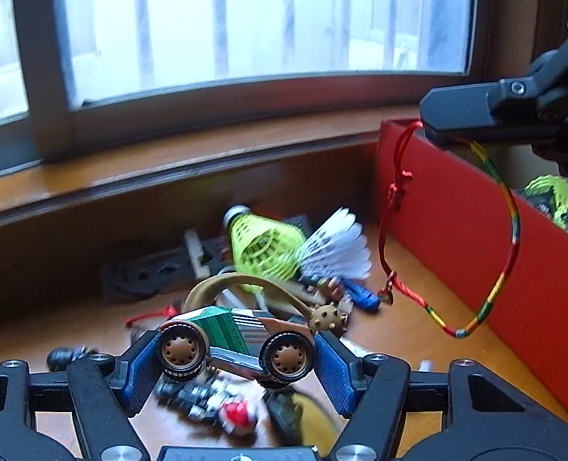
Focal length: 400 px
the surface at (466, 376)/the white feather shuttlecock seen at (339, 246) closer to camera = the surface at (466, 376)
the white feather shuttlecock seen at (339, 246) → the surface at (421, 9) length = 607 millimeters
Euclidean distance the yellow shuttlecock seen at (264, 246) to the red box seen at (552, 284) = 236 millimeters
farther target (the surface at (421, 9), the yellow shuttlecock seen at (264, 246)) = the surface at (421, 9)
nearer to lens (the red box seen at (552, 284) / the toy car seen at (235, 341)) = the toy car
